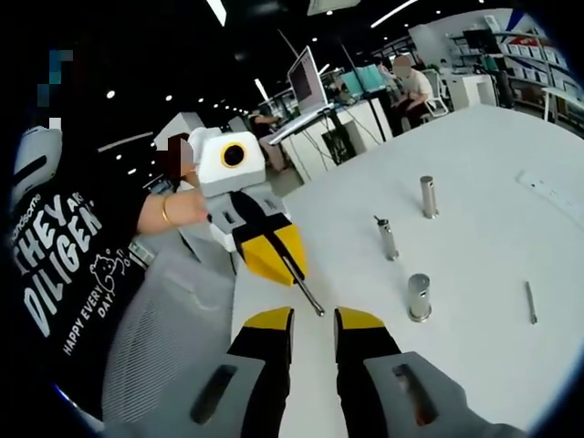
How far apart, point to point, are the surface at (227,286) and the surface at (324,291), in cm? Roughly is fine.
21
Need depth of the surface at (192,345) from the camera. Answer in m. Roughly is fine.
0.23
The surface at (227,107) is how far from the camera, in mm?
4112
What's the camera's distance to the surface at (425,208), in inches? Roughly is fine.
10
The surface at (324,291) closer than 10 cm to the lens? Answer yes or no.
no
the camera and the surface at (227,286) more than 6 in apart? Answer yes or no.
yes
